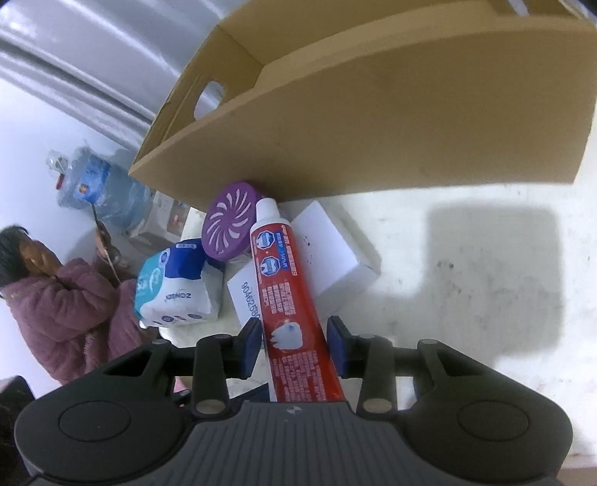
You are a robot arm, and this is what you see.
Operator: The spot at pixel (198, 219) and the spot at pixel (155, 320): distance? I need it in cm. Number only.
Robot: 13.8
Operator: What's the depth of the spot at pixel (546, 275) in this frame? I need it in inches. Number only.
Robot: 4.4
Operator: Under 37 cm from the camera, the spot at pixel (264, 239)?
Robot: yes
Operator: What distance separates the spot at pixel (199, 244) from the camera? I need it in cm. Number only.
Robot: 23.3
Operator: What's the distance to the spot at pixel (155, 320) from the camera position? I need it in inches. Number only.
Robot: 9.2
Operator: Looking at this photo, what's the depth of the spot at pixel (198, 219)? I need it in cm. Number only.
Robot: 32.6
